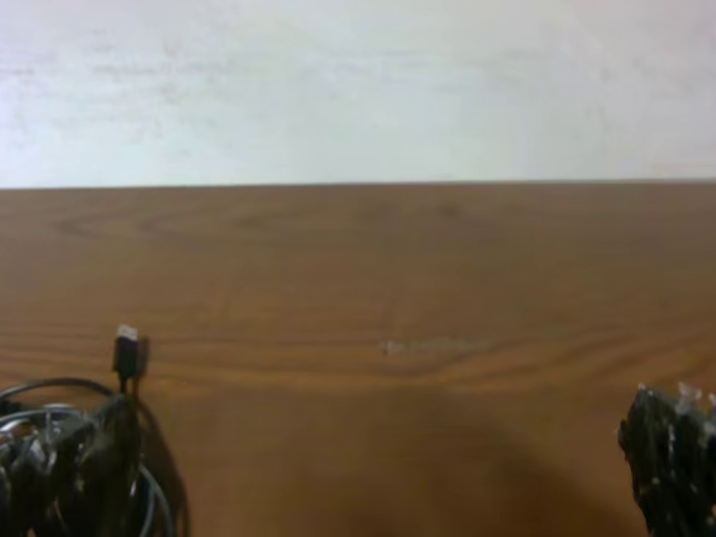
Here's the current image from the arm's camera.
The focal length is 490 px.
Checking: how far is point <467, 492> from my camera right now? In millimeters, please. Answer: 259 mm
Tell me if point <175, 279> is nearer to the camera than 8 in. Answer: no
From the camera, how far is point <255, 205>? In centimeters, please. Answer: 57 cm
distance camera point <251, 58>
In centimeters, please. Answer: 54 cm
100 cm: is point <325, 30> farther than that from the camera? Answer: no
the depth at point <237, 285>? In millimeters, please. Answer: 429 mm
